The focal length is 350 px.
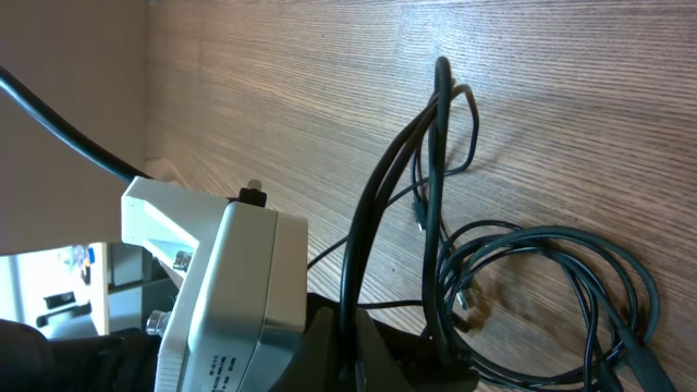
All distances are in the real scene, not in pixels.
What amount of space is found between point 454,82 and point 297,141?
0.599 feet

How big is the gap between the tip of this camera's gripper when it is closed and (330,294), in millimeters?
274

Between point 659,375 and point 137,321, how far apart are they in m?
2.679

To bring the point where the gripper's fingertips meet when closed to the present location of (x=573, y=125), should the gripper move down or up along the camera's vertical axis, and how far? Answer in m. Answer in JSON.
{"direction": "up", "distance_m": 0.074}

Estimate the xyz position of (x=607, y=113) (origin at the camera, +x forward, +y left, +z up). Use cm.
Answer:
(18.6, -13.9, 4.3)

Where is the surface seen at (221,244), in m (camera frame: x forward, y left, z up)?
(0.088, 0.031, -0.012)

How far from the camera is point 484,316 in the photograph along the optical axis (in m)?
0.245

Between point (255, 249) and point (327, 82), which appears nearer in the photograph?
point (255, 249)

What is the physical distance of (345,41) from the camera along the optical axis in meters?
0.314

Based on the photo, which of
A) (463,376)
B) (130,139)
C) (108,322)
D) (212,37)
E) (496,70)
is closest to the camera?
(463,376)

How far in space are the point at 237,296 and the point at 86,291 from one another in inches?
98.52

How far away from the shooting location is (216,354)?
8.1 cm

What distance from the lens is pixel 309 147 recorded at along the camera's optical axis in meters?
0.362

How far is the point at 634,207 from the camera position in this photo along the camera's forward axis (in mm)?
181

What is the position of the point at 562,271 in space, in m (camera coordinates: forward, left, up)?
(0.207, -0.129, -0.045)

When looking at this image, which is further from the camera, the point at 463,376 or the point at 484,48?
the point at 484,48

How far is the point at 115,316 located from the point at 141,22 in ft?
6.926

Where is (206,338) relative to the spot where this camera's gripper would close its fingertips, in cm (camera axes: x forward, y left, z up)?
(-1.7, 3.0, 0.3)

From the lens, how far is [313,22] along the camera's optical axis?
0.343 metres

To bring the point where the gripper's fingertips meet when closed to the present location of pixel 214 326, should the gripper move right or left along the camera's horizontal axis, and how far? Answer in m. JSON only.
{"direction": "left", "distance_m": 0.028}

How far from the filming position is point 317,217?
1.192 feet

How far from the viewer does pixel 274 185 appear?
414mm

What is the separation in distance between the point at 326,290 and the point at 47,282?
7.836ft

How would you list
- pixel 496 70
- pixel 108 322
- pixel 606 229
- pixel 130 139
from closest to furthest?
pixel 606 229 < pixel 496 70 < pixel 130 139 < pixel 108 322

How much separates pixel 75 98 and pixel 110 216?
0.827 feet

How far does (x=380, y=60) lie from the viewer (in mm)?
288

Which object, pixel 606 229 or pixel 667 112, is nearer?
pixel 667 112
